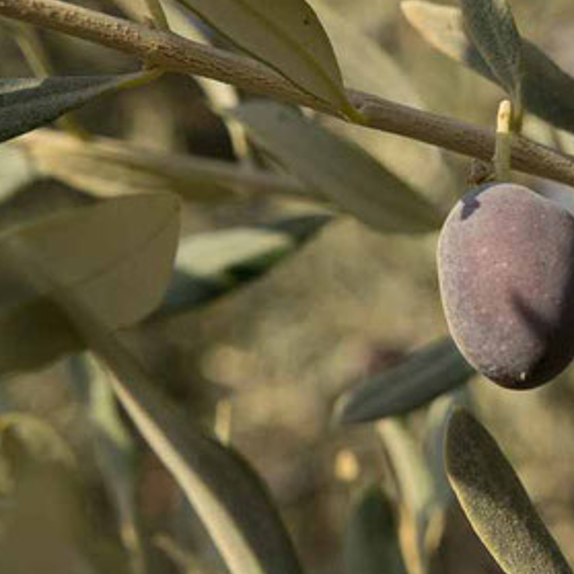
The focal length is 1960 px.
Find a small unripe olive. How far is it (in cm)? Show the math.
Location: (515, 284)
Opposite edges: (496, 184), (535, 385)
Span in the image = sqrt((535 - 496)**2 + (385 - 184)**2) = 205 px
Real span ~ 1.9 cm
Depth = focal length * real span / span in the image = 1960 * 1.9 / 205 = 18.2 cm
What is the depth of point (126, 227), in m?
0.17
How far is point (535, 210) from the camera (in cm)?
18.0
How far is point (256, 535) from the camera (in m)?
0.21
